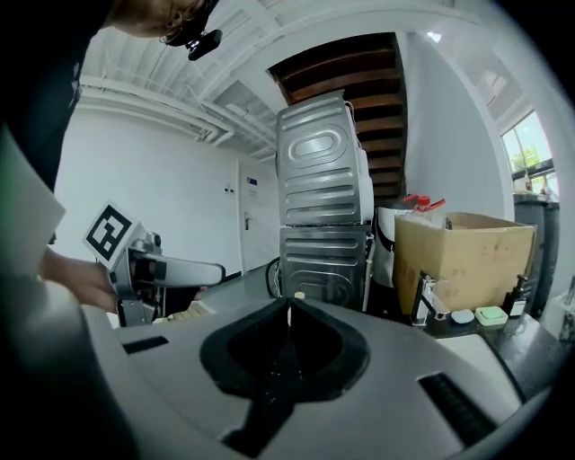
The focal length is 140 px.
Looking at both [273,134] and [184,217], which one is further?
[273,134]

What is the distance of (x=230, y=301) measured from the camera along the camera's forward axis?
1494 mm

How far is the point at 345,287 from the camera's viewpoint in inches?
26.56

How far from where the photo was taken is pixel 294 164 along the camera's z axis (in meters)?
0.758

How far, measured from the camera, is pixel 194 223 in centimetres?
162.6

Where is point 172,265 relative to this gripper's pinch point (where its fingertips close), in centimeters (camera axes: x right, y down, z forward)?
(-11.7, -1.6, 0.9)

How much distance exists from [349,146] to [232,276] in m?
2.308

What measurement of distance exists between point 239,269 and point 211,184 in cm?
147.2

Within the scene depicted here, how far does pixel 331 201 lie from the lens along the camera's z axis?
2.242 feet

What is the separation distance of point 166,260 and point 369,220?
2.616 ft

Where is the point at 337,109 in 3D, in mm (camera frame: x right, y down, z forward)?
(276, -698, 601)

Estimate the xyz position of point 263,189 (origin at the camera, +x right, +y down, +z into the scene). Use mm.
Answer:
(-540, -879, 2773)

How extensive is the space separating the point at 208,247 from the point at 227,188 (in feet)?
3.247

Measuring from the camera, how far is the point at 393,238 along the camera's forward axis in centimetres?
102.3

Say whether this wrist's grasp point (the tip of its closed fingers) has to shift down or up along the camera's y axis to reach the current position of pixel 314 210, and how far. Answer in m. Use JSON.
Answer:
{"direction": "up", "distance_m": 0.163}

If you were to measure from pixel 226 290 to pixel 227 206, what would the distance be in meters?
1.304

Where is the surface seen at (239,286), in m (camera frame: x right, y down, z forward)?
(-0.752, 0.838, 1.903)

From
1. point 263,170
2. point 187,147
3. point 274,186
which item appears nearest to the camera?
point 187,147

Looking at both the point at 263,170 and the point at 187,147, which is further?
the point at 263,170

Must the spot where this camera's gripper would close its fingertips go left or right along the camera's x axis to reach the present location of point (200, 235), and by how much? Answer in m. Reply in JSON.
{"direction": "left", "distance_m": 1.225}

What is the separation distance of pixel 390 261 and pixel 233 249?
214.8 cm

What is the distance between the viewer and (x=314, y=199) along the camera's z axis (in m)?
0.725

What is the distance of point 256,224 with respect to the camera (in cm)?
259.8

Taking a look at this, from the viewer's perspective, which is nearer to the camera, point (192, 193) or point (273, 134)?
point (192, 193)

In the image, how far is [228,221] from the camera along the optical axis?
2085mm

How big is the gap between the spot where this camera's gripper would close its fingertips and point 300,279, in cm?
73.7

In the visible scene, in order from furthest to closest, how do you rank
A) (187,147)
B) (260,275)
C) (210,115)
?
1. (260,275)
2. (187,147)
3. (210,115)
